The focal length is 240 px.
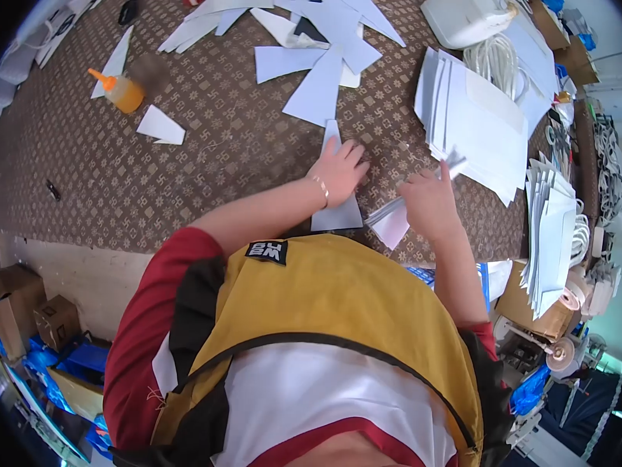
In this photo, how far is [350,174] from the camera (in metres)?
0.41

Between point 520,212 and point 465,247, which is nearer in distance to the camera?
point 465,247

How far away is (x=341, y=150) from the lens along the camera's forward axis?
0.41 m

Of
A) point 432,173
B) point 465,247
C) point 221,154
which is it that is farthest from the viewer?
point 221,154

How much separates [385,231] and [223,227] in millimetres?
260

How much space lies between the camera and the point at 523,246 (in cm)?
64.6

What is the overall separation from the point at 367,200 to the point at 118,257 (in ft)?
4.37

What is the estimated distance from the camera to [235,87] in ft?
1.38

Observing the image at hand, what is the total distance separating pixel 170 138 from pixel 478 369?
0.64 m

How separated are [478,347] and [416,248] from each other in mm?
358

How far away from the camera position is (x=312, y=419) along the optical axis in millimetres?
133

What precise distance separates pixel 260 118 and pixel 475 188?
590 mm

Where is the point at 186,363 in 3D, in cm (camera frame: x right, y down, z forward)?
(-9.0, 9.3, 13.5)

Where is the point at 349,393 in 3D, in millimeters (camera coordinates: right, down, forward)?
(28, 124, 153)

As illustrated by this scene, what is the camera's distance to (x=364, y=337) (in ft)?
0.58

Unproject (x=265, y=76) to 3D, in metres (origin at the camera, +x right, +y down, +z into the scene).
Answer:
(-0.101, -0.330, 0.419)

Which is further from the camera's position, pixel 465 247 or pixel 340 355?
pixel 465 247

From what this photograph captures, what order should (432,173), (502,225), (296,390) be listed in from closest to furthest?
(296,390) → (432,173) → (502,225)

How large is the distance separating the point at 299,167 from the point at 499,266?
1803 mm

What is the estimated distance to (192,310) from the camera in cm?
16.3

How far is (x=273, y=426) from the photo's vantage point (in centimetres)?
12.3

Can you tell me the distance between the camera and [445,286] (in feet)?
1.02
